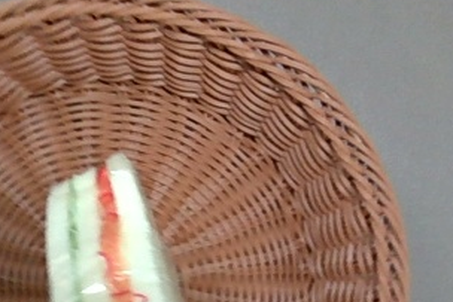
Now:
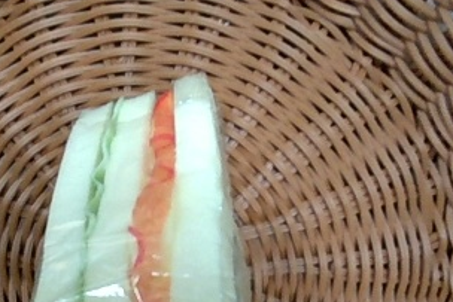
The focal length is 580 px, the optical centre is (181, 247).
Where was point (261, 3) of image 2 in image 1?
[169, 104]
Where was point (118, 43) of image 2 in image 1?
[80, 138]
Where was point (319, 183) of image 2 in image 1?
[217, 214]
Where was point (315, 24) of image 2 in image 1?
[205, 114]
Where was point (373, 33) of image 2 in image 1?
[240, 118]
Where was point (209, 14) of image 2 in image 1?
[136, 114]
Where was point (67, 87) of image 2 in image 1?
[50, 168]
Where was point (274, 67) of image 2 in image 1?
[181, 144]
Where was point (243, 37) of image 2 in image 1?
[160, 127]
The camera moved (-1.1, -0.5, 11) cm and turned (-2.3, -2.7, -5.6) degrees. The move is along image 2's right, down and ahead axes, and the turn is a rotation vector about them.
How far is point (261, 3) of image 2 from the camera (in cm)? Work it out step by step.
Match in image 1: (169, 104)
Lens distortion: small
With the camera's turn undone = (169, 104) rotated by (2.3, 2.7, 5.6) degrees = (212, 80)
Shift in y = 80 - 3 = 77 px
Pixels from centre = 80 - 247 = -167 px
Depth = (focal length * move down - pixels from centre * move ahead) / shift = (580 * (-0.5) - (-167) * 11) / 77 = (-290 - (-1837)) / 77 = 1547 / 77 = 20.1 cm
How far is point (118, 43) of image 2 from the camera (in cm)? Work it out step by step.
Match in image 1: (80, 138)
Lens distortion: small
With the camera's turn undone = (80, 138) rotated by (2.3, 2.7, 5.6) degrees = (119, 106)
Shift in y = 106 - 43 = 63 px
Pixels from centre = 106 - 247 = -141 px
Depth = (focal length * move down - pixels from centre * move ahead) / shift = (580 * (-0.5) - (-141) * 11) / 63 = (-290 - (-1551)) / 63 = 1261 / 63 = 20.0 cm
